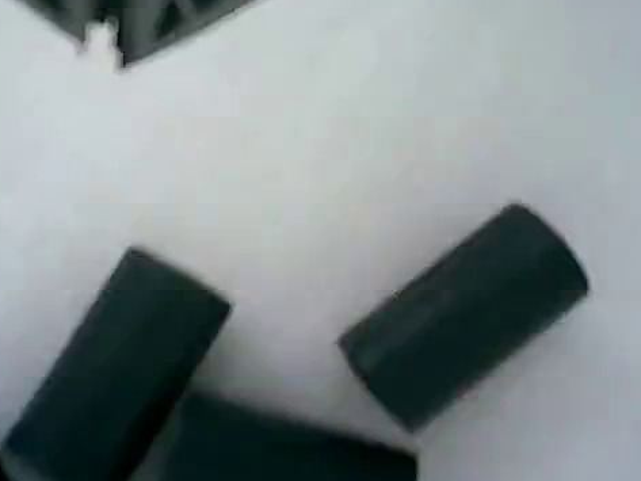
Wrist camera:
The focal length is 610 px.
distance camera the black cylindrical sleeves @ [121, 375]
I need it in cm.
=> 18.2 centimetres, roughly.
